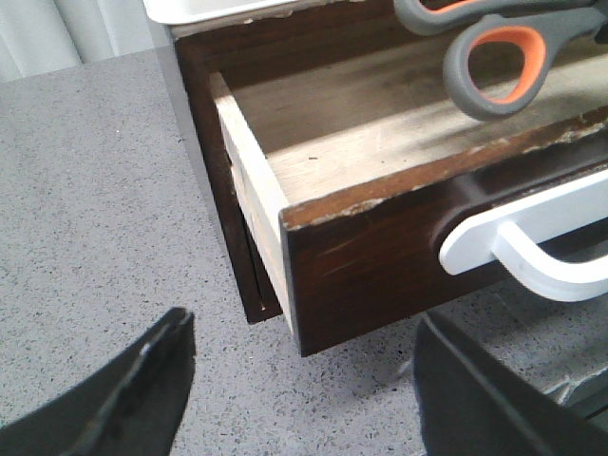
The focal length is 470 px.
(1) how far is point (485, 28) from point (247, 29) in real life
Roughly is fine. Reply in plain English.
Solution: 100 mm or so.
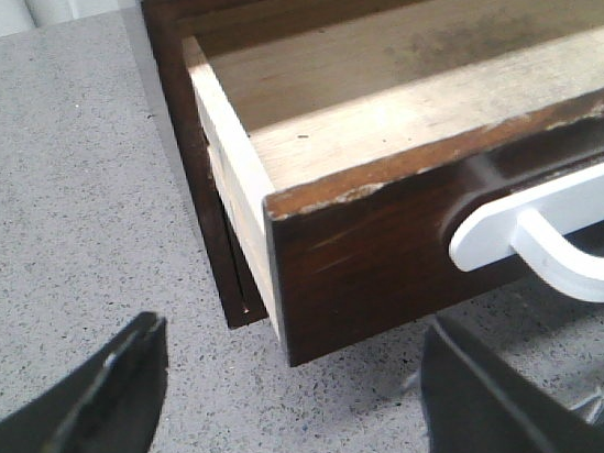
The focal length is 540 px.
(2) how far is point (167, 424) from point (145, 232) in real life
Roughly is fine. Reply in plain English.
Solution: 147 mm or so.
